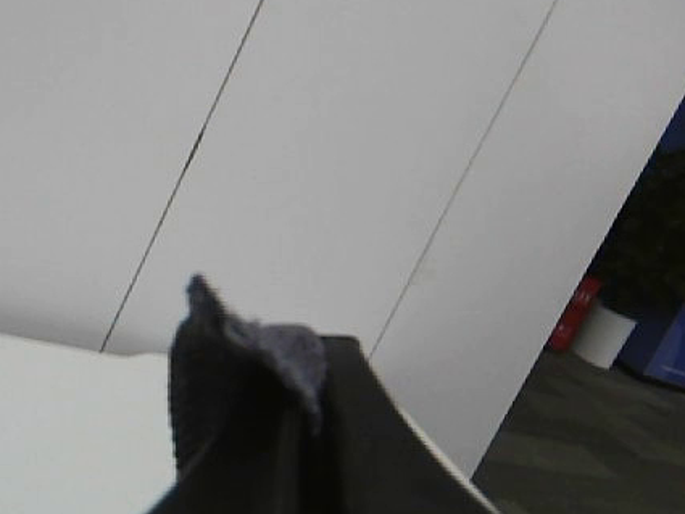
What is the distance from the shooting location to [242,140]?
0.886 m

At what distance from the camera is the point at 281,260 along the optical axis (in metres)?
0.994

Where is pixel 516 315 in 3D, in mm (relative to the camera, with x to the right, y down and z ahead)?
(272, 89, 1279)

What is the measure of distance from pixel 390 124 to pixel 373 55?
9.7cm

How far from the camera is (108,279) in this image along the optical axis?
0.889 meters

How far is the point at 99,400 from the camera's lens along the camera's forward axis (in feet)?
2.622

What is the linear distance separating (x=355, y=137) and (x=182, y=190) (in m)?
0.221

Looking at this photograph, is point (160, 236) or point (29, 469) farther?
point (160, 236)

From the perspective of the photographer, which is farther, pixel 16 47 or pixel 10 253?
pixel 10 253

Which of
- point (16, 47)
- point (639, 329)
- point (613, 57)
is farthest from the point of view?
point (639, 329)

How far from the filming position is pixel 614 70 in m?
1.124

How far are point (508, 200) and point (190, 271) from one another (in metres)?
0.476

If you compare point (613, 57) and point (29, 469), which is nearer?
point (29, 469)

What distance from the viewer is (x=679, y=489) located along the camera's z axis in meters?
3.689

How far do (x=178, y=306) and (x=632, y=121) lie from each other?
719 millimetres

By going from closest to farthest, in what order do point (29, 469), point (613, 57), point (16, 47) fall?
point (29, 469)
point (16, 47)
point (613, 57)

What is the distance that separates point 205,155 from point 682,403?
5096 mm

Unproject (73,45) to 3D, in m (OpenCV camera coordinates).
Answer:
(-0.262, -0.205, 0.753)

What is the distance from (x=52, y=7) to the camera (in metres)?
0.727

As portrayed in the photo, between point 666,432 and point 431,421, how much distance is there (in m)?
3.631

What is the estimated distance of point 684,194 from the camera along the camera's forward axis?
489.1 centimetres

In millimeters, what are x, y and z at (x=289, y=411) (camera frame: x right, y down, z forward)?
(-6, 18, 96)

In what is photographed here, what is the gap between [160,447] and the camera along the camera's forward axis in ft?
2.526
